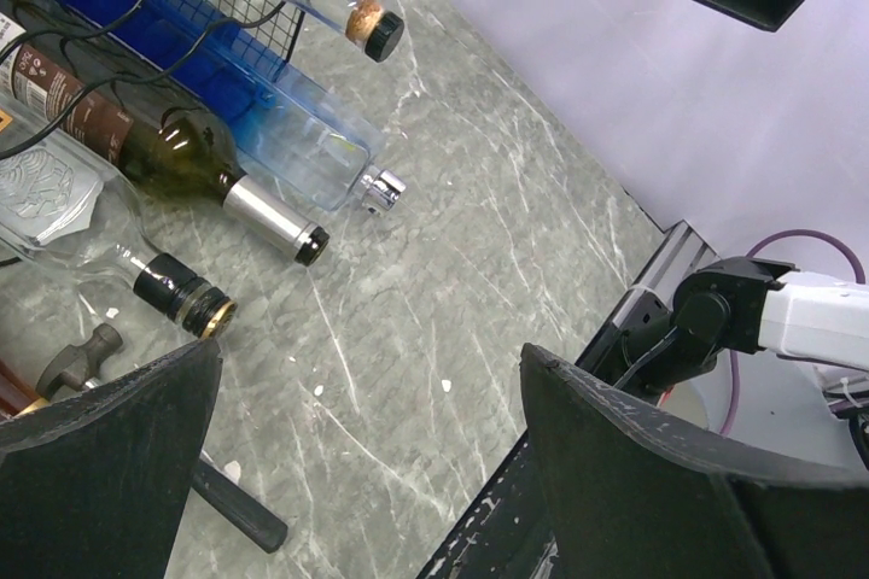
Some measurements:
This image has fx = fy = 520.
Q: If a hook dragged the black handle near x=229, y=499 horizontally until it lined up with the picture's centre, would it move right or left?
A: right
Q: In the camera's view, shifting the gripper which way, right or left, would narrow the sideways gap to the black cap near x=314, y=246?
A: left
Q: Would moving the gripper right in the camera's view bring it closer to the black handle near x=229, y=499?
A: no
